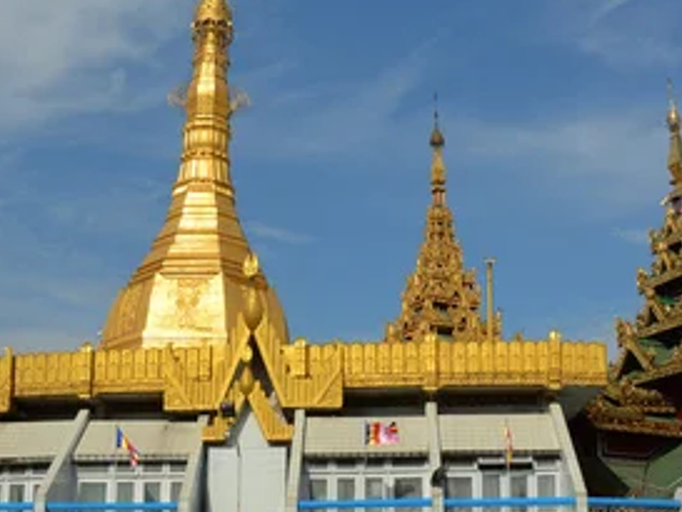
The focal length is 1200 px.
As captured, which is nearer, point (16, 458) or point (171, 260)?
point (16, 458)

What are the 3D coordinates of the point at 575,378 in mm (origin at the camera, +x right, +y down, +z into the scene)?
(5079, 2650, 25668)

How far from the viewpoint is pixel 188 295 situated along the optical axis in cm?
3535

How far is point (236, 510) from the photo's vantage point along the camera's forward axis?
25.0m

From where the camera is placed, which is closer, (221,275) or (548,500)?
(548,500)

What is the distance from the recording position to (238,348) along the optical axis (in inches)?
1036

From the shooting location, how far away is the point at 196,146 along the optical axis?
39.1 meters

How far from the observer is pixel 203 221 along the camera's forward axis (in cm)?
3732

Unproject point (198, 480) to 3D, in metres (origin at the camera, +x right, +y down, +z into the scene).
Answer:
(-2.98, 4.73, 25.18)

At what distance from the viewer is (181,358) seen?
2676 cm

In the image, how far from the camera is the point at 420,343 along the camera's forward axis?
26309mm

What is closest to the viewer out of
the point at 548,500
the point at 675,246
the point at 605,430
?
the point at 548,500

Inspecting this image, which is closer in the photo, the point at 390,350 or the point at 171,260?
the point at 390,350

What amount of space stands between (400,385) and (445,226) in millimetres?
32467

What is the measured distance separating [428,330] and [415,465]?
2735 cm

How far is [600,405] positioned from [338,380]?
8.95 metres

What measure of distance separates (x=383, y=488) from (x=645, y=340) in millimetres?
14281

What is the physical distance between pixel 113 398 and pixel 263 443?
3892mm

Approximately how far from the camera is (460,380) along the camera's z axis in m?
25.9

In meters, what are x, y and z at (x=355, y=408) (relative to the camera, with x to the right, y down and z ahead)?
(0.34, 3.41, 26.70)

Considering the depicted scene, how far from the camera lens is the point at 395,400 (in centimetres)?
2684

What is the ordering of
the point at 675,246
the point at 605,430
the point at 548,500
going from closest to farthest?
the point at 548,500, the point at 605,430, the point at 675,246

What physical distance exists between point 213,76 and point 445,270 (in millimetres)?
19166
